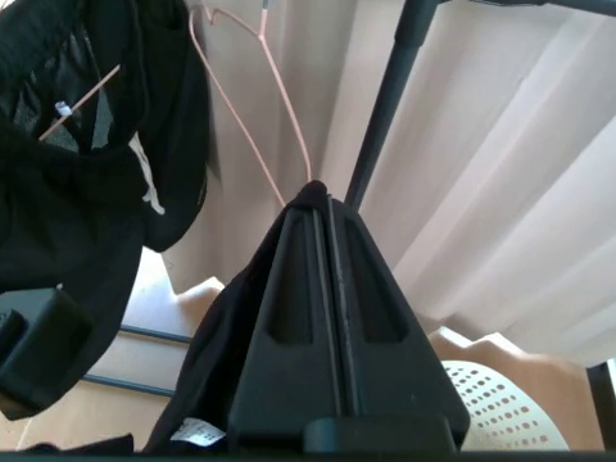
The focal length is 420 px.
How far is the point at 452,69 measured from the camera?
589 mm

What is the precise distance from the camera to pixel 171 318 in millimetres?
1274

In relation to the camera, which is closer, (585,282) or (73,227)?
(73,227)

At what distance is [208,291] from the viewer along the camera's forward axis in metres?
1.342

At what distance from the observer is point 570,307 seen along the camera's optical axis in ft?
3.519

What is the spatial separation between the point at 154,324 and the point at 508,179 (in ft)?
3.453

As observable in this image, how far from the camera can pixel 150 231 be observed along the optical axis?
2.225ft

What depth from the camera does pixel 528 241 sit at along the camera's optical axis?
2.796 ft

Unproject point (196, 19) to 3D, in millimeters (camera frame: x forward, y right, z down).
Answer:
(609, -167, -318)

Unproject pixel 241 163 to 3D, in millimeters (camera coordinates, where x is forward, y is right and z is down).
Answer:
(848, -137, -139)

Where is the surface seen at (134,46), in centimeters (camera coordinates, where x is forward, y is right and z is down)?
(50.9, -22.0, -23.4)

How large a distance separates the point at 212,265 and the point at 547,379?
1125mm

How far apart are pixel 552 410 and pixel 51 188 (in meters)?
1.468

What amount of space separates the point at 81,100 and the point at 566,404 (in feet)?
5.014

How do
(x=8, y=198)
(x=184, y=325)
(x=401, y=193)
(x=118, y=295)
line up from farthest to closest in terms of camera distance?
(x=184, y=325) → (x=401, y=193) → (x=118, y=295) → (x=8, y=198)

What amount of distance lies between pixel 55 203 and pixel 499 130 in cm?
62.3

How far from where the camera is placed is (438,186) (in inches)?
30.40

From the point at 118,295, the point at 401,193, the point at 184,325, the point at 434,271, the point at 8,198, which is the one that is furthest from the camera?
the point at 184,325

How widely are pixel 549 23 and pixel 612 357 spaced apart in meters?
1.181

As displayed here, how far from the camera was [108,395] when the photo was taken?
1126 mm

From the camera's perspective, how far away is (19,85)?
41.0cm

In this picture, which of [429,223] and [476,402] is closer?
[429,223]

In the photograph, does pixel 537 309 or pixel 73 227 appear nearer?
pixel 73 227
